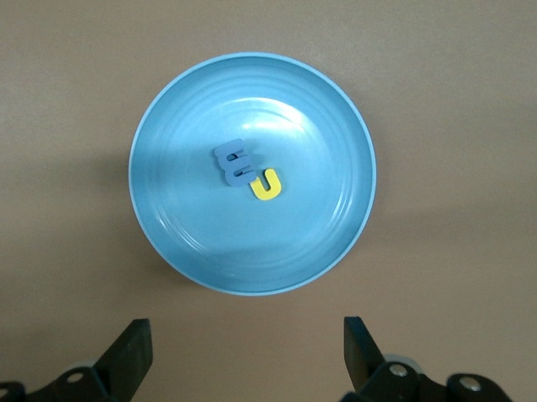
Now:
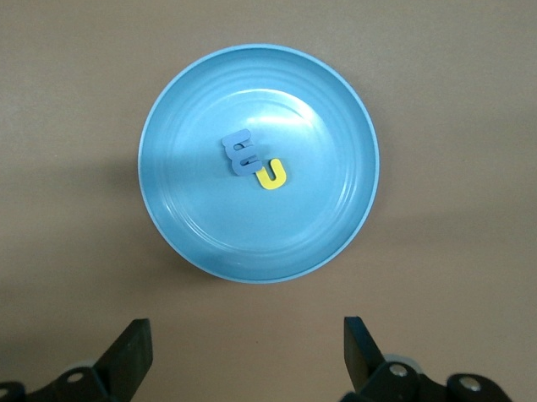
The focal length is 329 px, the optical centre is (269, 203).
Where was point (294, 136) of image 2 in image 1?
[289, 145]
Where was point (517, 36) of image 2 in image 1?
[516, 42]
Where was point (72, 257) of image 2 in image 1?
[63, 269]
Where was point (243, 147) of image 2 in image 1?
[236, 157]
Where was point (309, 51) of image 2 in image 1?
[304, 57]
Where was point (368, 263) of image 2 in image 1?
[365, 272]
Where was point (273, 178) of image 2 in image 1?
[268, 188]
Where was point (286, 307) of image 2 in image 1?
[282, 318]
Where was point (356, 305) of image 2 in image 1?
[354, 315]
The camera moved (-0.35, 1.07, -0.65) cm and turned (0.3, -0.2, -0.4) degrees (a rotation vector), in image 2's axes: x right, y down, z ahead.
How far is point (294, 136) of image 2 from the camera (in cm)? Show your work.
Same point in image 1: (289, 145)
Lens distortion: small
Without the rotation = (289, 145) rotated by (-0.3, 0.2, 0.4) degrees = (291, 147)
Disparity in y = 147 - 136 = 11 px
Pixels from centre = 147 - 203 = -56 px
Depth = (focal length × move down - pixels from centre × move ahead) / disparity = (329 × 1.07 - (-56) × (-0.65)) / 11 = (352.03 - 36.4) / 11 = 315.63 / 11 = 28.7 cm
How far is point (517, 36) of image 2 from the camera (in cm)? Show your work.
Same point in image 1: (516, 42)
Lens distortion: small
Without the rotation = (516, 42) rotated by (-0.3, 0.2, 0.4) degrees = (518, 45)
Disparity in y = 45 - 36 = 9 px, too small to triangulate
Depth ≈ 27.2 cm
